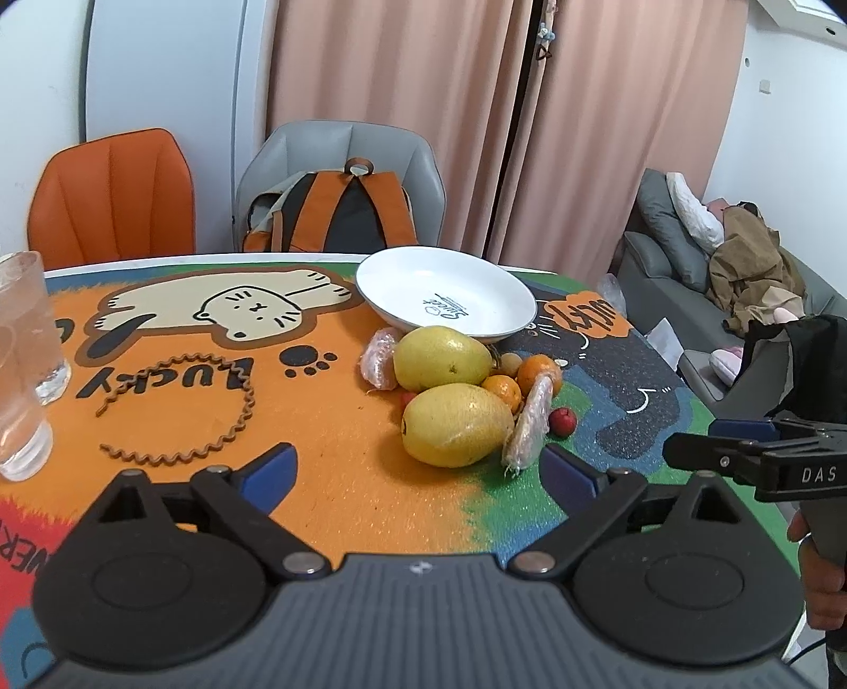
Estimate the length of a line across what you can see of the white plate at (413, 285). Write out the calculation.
Real span ≈ 20.6 cm
Edges: (355, 280), (536, 306)
Apparent span = √((536 − 355)² + (306 − 280)²) = 183 px
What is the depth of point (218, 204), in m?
0.963
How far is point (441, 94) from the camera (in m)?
1.319
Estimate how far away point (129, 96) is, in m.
0.679
